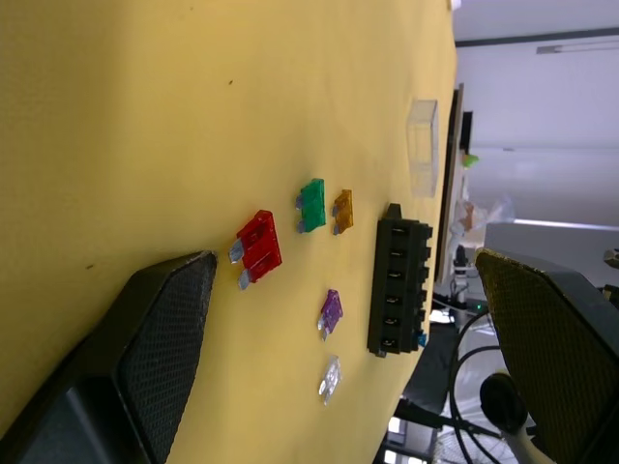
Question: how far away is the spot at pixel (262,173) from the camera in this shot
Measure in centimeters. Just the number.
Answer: 12.0

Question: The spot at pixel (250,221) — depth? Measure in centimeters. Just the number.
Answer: 11.5

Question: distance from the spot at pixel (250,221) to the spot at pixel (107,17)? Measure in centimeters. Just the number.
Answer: 6.2

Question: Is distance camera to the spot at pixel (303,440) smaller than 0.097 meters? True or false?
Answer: false

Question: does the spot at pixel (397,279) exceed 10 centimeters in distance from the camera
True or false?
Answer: true

